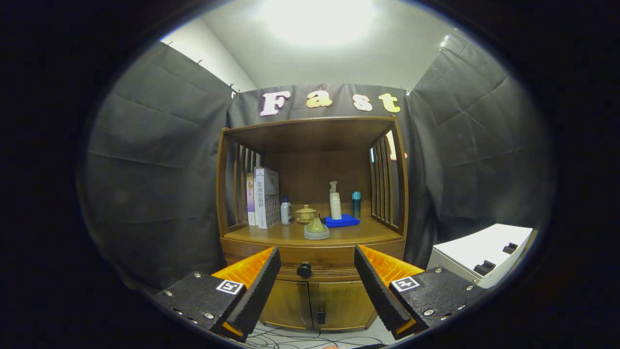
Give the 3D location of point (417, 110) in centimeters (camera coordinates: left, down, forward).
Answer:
(-96.8, -75.9, 112.8)

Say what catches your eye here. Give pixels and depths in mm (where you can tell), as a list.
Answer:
- blue-capped bottle (356, 204): 631 mm
- floor (300, 339)
- wooden cabinet (312, 194): 745 mm
- small white bottle (286, 211): 611 mm
- dark round knob (303, 269): 343 mm
- green-grey lidded dish (316, 229): 427 mm

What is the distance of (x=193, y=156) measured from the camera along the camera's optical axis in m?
0.86

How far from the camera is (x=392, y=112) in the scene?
1.23 metres

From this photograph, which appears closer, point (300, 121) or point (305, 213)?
point (300, 121)

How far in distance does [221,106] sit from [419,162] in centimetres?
183.4

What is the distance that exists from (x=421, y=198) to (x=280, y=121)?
3.980ft

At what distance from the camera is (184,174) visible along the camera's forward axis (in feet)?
2.57

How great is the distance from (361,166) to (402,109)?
42.74 inches

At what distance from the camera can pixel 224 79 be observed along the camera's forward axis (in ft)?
4.15

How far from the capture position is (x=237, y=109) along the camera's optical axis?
1200 mm

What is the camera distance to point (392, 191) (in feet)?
1.54

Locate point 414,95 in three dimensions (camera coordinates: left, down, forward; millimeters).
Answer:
(-995, -971, 1119)

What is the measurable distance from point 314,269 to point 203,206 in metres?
0.91

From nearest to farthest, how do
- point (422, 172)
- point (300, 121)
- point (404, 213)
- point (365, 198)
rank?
point (404, 213) → point (300, 121) → point (365, 198) → point (422, 172)

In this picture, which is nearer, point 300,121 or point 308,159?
point 300,121

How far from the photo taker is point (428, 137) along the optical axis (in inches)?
39.69

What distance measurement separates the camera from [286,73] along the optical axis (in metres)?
1.96
